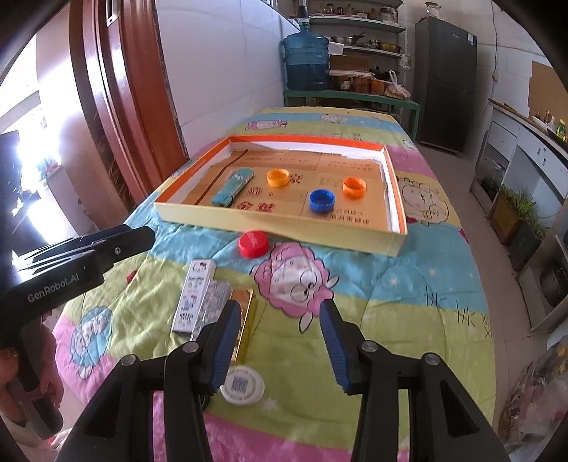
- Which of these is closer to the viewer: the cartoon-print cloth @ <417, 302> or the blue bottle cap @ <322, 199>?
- It looks like the cartoon-print cloth is nearer.
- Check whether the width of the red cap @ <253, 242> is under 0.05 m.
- Yes
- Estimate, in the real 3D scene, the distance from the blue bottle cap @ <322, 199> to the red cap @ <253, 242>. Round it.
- Looks like 11 cm.
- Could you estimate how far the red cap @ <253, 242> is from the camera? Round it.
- Close to 21 cm.
